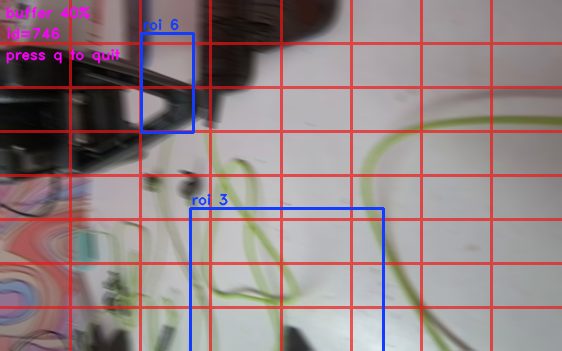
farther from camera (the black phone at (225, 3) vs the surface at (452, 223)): black phone at (225, 3)
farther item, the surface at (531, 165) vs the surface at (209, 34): surface at (209, 34)
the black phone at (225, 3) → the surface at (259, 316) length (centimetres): 22.5
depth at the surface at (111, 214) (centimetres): 51.8
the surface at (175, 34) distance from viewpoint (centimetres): 34.9
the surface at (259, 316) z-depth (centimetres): 25.0
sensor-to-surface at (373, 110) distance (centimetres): 18.5
